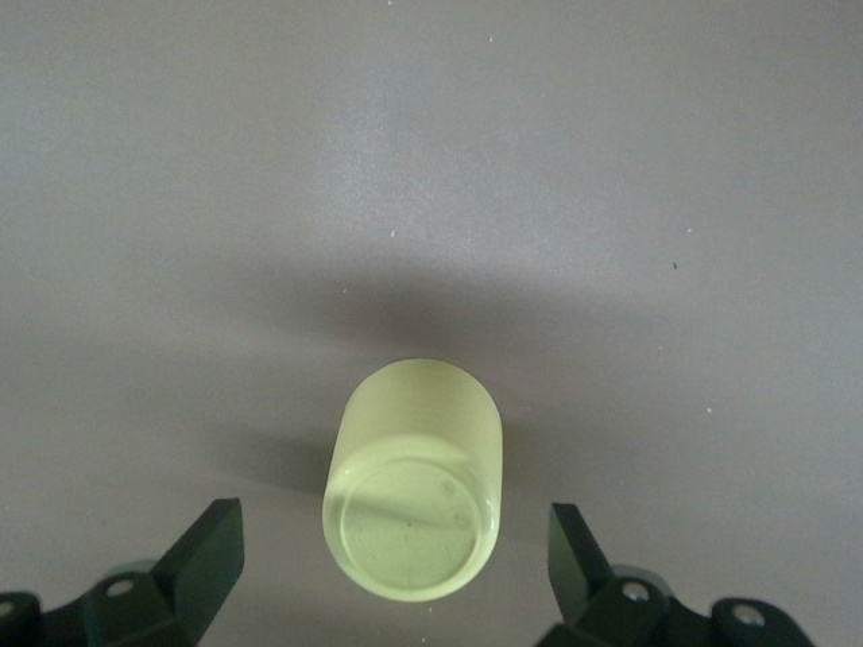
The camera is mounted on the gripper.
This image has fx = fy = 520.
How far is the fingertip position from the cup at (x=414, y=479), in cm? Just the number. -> 1.4
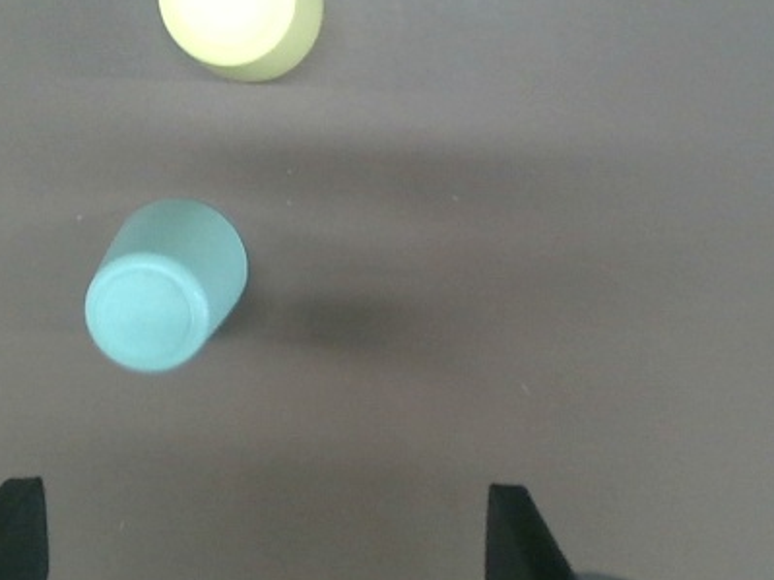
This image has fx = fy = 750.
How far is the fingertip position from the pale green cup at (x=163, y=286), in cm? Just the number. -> 18.2
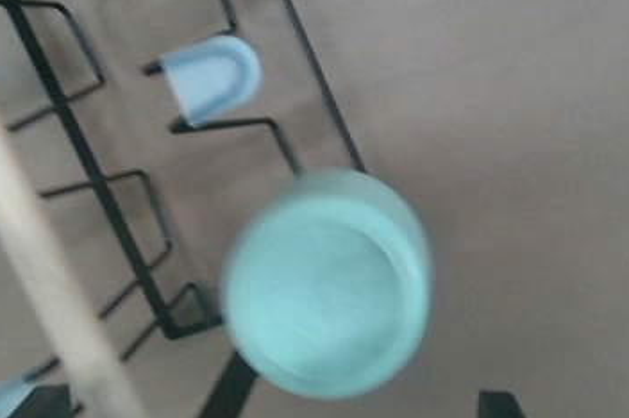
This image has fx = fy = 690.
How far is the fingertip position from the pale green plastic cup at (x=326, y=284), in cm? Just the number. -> 4.6
